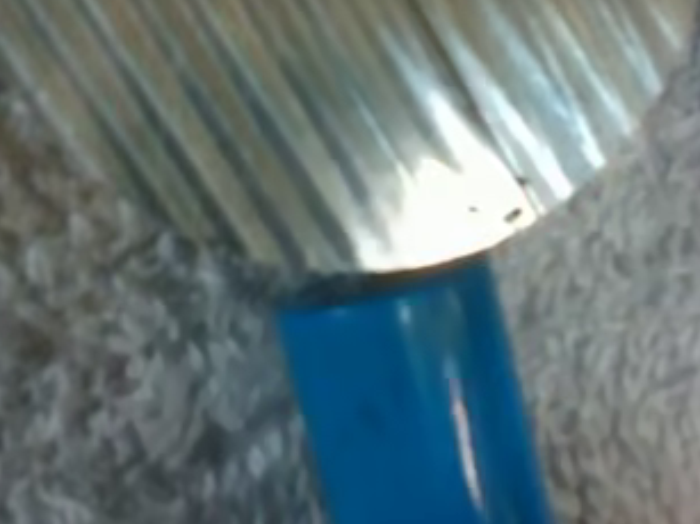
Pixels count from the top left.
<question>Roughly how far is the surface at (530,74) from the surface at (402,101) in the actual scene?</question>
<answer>roughly 0.3 inches</answer>
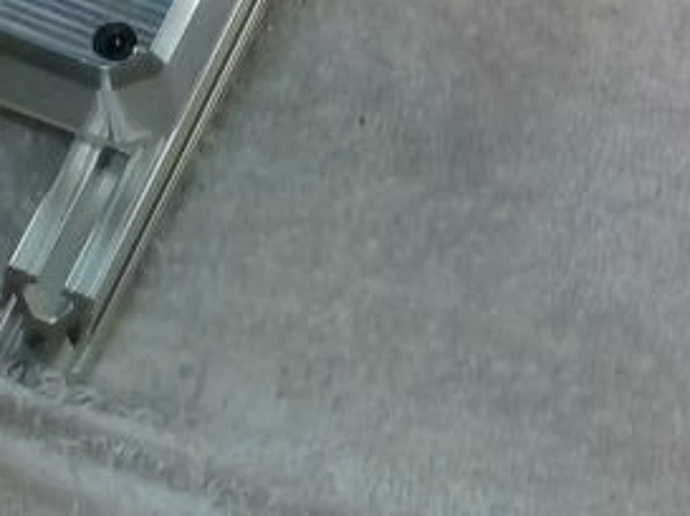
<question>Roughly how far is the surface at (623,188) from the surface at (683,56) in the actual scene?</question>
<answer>roughly 1.7 inches</answer>
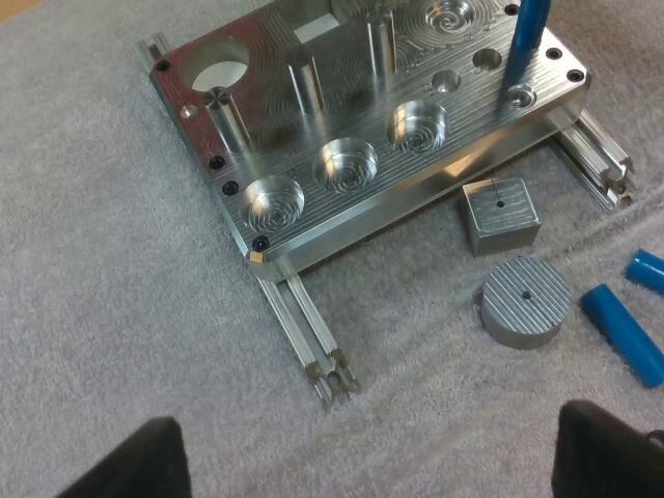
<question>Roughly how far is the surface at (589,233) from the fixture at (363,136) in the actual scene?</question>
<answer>roughly 6.3 inches</answer>
